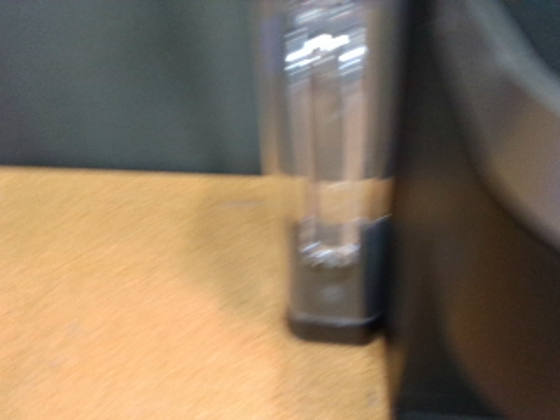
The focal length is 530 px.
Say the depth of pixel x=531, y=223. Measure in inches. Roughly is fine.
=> 5 inches
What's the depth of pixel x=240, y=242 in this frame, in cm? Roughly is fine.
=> 51 centimeters
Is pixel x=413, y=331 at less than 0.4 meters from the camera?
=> yes
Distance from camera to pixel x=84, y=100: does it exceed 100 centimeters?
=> no
